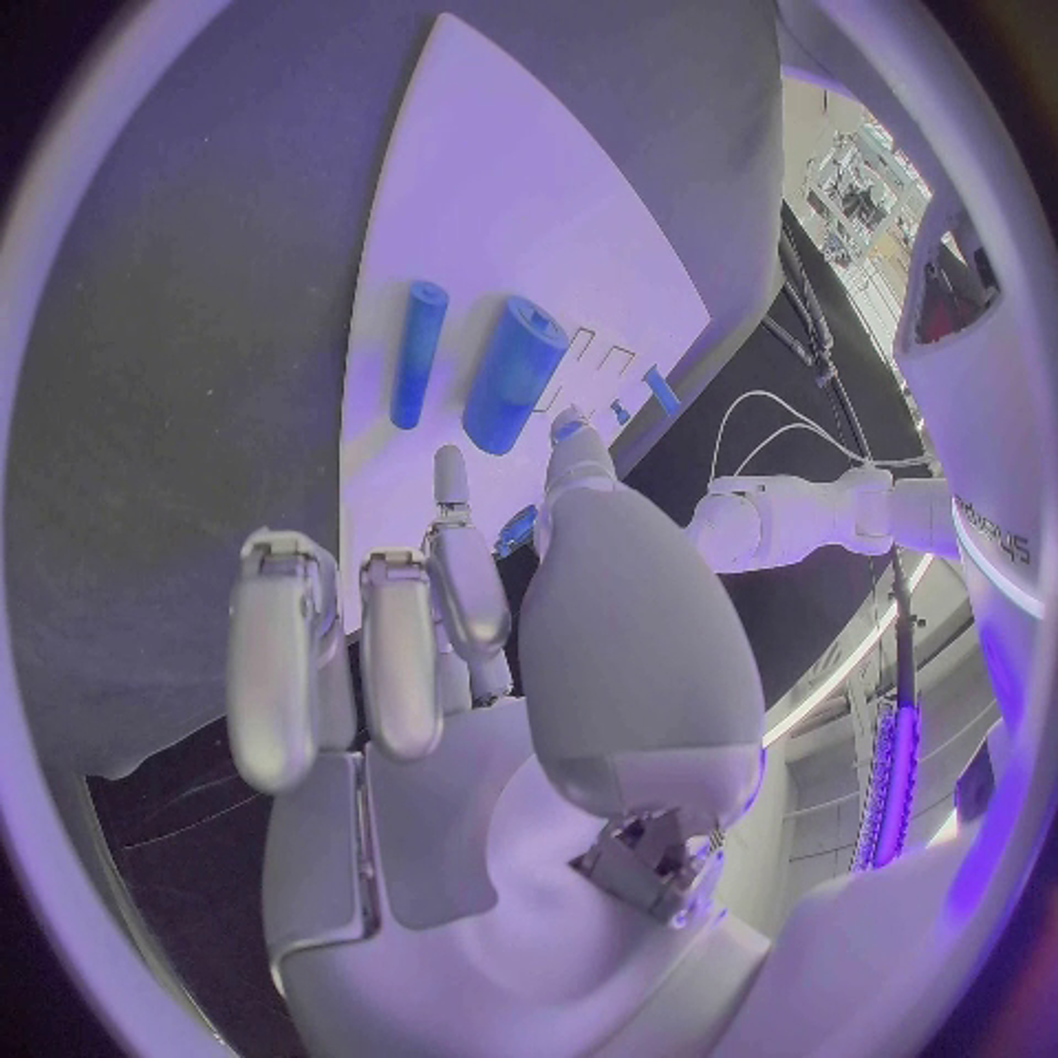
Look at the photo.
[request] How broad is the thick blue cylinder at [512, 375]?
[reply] 3.3 centimeters
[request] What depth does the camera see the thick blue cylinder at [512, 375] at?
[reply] 12.7 centimeters
